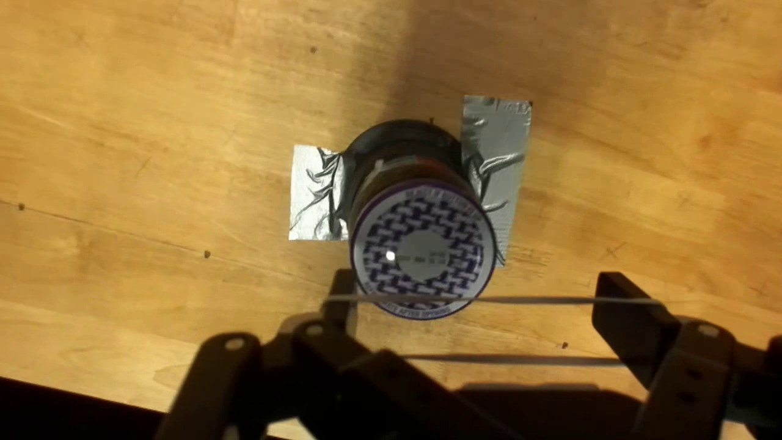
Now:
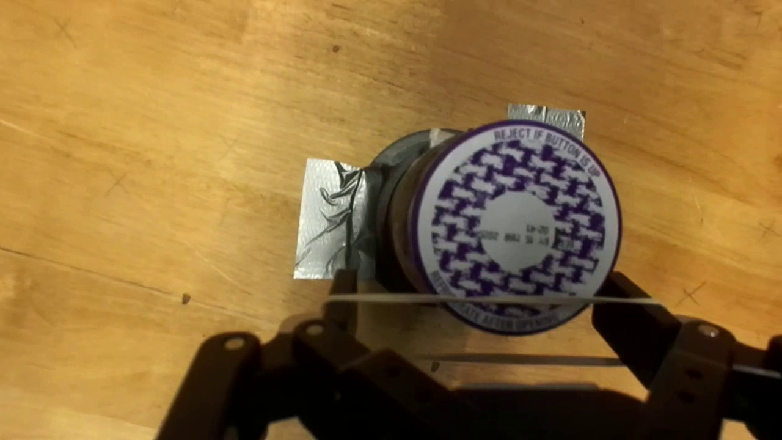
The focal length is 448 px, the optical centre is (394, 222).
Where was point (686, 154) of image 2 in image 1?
[620, 138]
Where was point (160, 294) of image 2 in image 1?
[187, 250]
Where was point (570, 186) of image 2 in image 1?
[460, 226]
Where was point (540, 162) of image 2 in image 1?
[439, 211]
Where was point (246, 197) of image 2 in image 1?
[246, 176]
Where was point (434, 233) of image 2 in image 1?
[365, 258]
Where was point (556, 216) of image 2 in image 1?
[450, 246]
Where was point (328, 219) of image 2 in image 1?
[314, 193]
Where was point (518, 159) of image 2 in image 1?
[423, 209]
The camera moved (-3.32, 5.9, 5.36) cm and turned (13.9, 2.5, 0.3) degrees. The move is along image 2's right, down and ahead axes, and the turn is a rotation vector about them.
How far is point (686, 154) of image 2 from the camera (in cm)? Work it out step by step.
Same point in image 1: (620, 138)
Lens distortion: small
Corrected for the turn = (620, 138) rotated by (-13.9, -2.5, -0.3) degrees = (593, 247)
Parallax in x = 593 - 686 = -93 px
Pixels from centre = 593 - 394 = 199 px
Depth = (focal length * move right - pixels from centre * move ahead) / parallax = (448 * (-3.32) - 199 * 5.36) / (-93) = (-1487.36 - 1066.64) / (-93) = -2554 / (-93) = 27.5 cm
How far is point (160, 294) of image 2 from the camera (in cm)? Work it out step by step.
Same point in image 1: (187, 250)
Lens distortion: small
Corrected for the turn = (187, 250) rotated by (-13.9, -2.5, -0.3) degrees = (153, 366)
Parallax in y = 366 - 294 = 72 px
Pixels from centre = 366 - 222 = 144 px
Depth = (focal length * move down - pixels from centre * move ahead) / parallax = (448 * 5.9 - 144 * 5.36) / 72 = (2643.2 - 771.84) / 72 = 1871.36 / 72 = 26.0 cm
